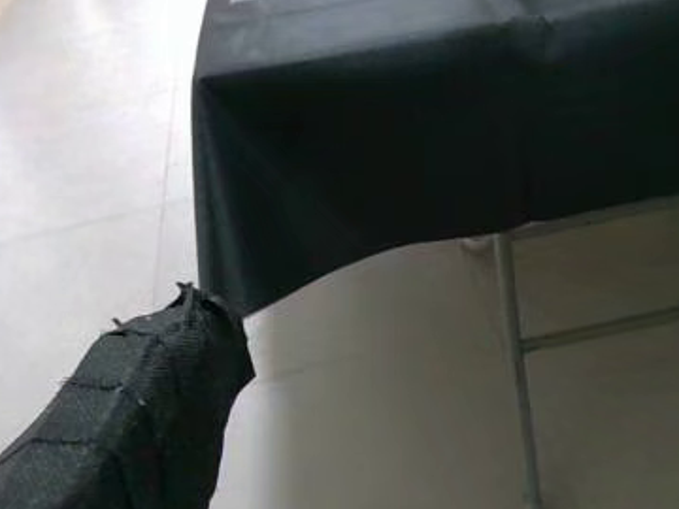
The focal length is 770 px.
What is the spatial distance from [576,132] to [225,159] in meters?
0.158

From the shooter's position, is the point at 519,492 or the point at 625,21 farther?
the point at 519,492

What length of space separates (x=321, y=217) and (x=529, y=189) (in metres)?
0.098

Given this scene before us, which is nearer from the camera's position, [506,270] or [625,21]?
[625,21]

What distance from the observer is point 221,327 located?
98 millimetres

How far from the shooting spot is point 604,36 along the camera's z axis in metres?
0.325

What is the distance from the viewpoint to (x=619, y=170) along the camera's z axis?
0.348 metres

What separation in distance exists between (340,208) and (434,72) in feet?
0.251

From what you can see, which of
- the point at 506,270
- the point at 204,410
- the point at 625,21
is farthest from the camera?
the point at 506,270

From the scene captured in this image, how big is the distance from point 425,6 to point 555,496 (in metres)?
0.679

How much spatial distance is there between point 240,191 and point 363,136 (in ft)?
0.196

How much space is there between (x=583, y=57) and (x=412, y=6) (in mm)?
89

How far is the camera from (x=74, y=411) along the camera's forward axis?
75mm

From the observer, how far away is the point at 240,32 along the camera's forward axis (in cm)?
38.3

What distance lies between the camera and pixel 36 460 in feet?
0.227

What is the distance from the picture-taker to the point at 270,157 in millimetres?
349

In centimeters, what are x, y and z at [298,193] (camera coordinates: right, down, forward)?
(-1.8, -2.8, 35.6)

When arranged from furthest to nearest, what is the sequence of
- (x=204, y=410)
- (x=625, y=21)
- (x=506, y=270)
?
(x=506, y=270) > (x=625, y=21) > (x=204, y=410)

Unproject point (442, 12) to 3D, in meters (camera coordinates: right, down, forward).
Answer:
(0.048, -0.113, 0.354)

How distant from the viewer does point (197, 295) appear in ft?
0.319

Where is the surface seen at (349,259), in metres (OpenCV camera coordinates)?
(0.006, 0.002, 0.370)

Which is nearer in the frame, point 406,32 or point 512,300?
point 406,32

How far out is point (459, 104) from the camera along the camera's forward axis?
34.0cm
